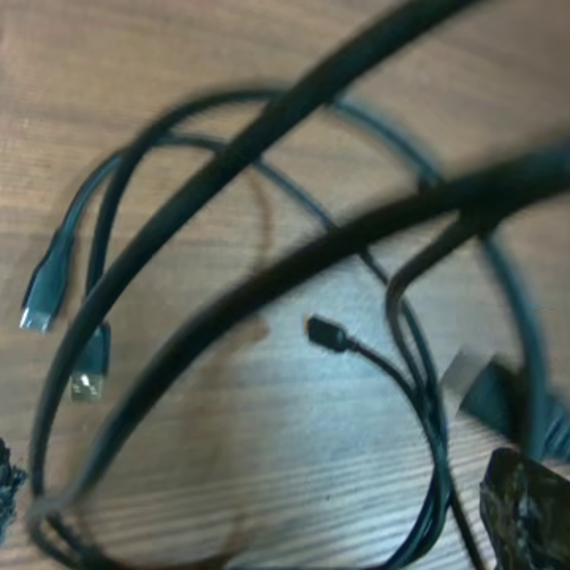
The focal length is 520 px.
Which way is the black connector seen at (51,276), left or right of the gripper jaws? Should be left.
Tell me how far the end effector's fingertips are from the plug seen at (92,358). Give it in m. I'd put it at 0.161 metres.
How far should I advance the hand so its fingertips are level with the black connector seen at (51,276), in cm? Around 13.7 centimetres forward.
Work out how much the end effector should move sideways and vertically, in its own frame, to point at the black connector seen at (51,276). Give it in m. Move the gripper 0.090 metres left and 0.025 metres down.
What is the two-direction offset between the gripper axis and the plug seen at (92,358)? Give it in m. To center the plug seen at (92,358) on the tool axis, the gripper moves 0.074 metres left and 0.063 metres down.
